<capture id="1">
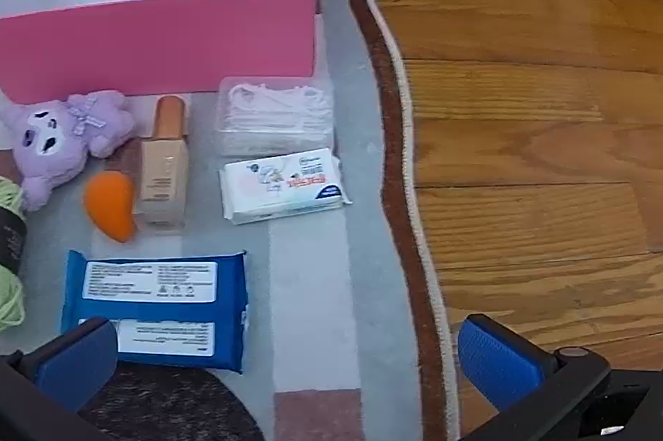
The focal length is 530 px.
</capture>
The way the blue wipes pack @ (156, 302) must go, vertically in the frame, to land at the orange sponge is up.
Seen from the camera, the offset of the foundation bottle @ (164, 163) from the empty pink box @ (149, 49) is 2 cm to the right, 9 cm down and 2 cm back.
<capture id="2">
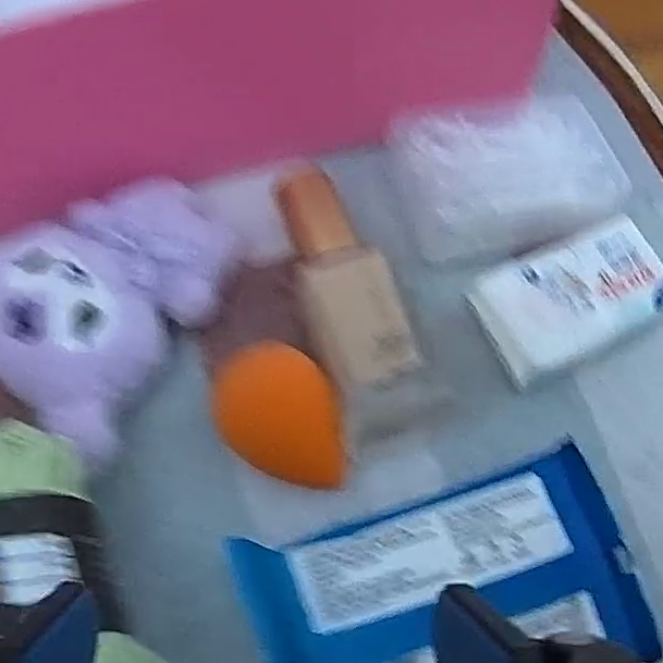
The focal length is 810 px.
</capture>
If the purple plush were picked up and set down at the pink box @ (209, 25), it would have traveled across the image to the right.
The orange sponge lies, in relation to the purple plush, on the right side of it in the image.
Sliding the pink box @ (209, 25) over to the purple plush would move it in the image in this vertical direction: down.
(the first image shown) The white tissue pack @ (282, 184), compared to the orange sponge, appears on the right side in the image.
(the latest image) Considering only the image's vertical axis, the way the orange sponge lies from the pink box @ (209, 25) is down.
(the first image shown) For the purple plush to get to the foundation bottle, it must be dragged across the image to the right.
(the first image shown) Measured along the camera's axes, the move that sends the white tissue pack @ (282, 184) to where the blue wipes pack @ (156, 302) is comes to 8 cm to the left, 8 cm down and 4 cm back.
